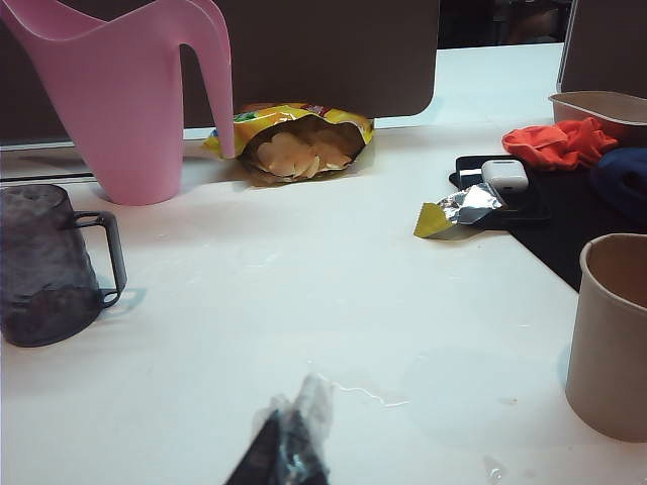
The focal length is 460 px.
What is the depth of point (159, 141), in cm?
49.7
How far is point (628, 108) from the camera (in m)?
0.64
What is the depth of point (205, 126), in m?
0.71
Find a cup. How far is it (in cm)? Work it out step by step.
Location: (608, 368)
Opposite edges: (606, 235), (606, 434)
Span in the image = 434 - 235 = 199 px
Actual span ≈ 10.9 cm
Distance from the camera = focal length * actual span / span in the image = 460 * 10.9 / 199 = 25.2 cm
